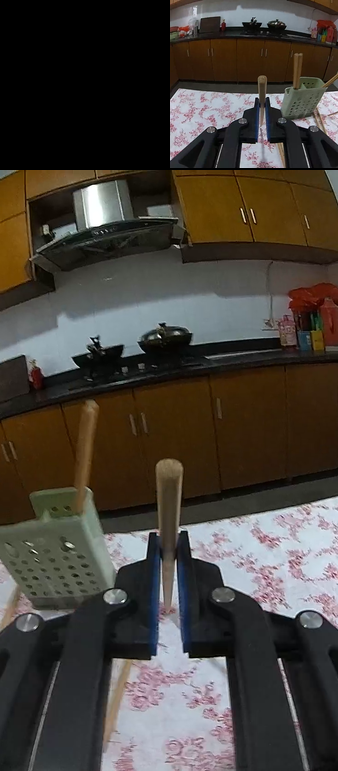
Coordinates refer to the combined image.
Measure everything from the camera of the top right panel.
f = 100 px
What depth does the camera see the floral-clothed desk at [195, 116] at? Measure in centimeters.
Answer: 32.5 cm.
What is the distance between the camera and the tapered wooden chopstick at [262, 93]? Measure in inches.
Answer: 4.3 in.
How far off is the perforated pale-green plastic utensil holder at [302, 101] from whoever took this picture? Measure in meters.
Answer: 0.292 m.
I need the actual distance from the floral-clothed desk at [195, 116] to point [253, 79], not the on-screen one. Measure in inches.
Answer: 51.8 in.
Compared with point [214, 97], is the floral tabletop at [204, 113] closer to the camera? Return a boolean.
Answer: True
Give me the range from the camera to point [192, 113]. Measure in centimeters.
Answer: 33.5 cm.
